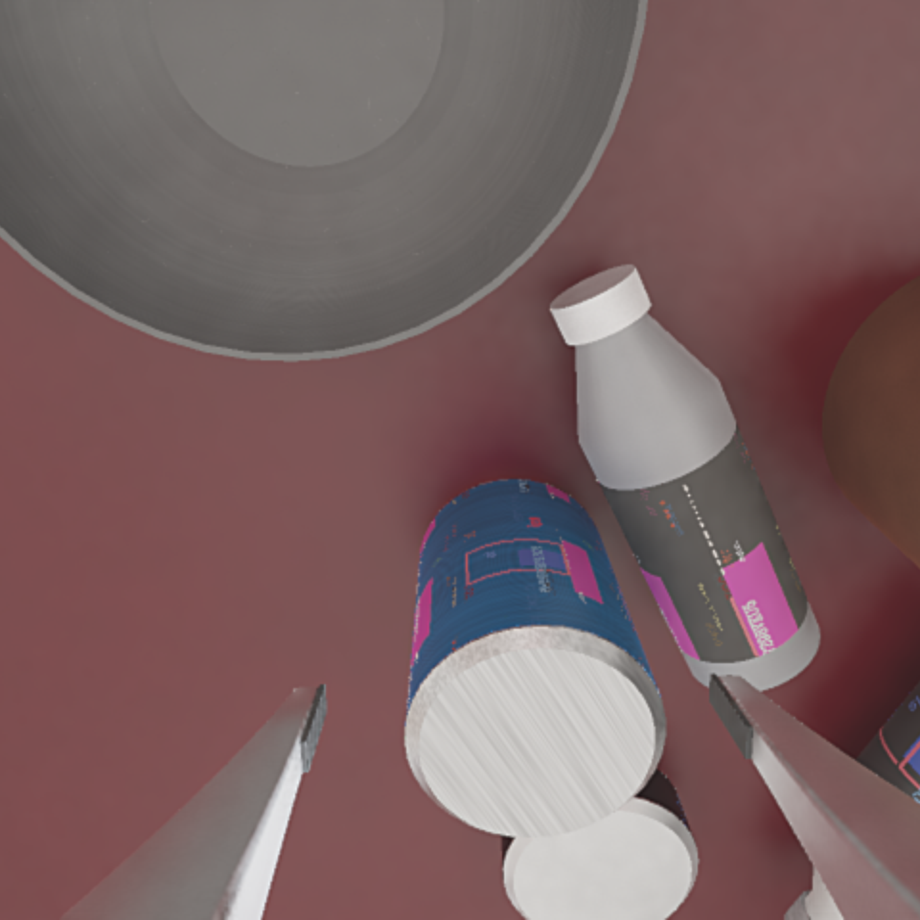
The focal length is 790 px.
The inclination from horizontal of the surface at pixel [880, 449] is 89 deg.
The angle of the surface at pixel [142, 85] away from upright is 61 deg.
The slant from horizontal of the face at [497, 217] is 53 deg.
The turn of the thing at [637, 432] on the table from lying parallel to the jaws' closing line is 64 deg.
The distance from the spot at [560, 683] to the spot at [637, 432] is 3.3 inches.
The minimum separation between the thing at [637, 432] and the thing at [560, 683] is 0.3 inches.
